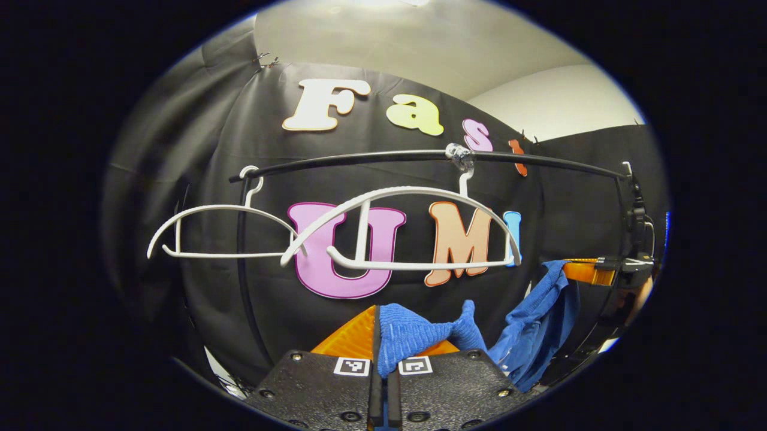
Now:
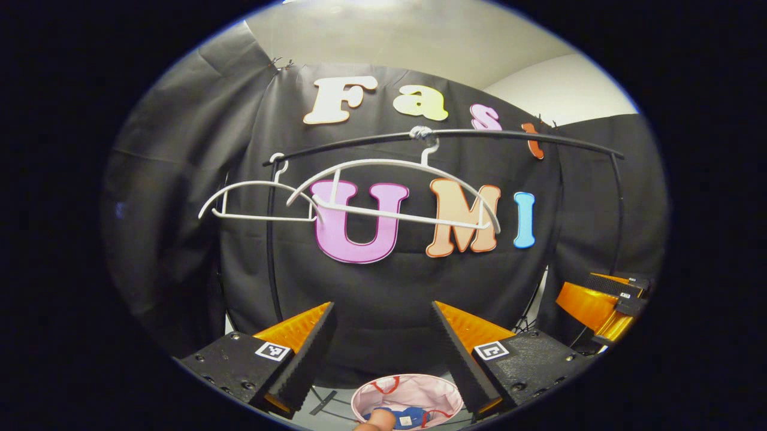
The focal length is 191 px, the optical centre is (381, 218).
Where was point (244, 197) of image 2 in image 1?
[206, 221]
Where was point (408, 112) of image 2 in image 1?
[402, 124]
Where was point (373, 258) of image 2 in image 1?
[366, 293]
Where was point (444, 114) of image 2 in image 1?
[440, 128]
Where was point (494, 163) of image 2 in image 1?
[486, 182]
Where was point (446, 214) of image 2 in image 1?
[444, 240]
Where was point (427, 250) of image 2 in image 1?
[425, 280]
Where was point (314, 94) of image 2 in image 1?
[297, 96]
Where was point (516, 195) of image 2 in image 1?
[505, 214]
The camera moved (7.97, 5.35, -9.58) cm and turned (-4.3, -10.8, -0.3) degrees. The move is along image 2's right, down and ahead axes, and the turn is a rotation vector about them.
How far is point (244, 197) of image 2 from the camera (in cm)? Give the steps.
In image 1: (206, 221)
Lens distortion: too large to triangulate
Depth by eye ~ 53.9 cm
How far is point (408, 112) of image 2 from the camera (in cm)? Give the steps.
In image 1: (402, 124)
Lens distortion: too large to triangulate
Depth by eye ~ 63.5 cm
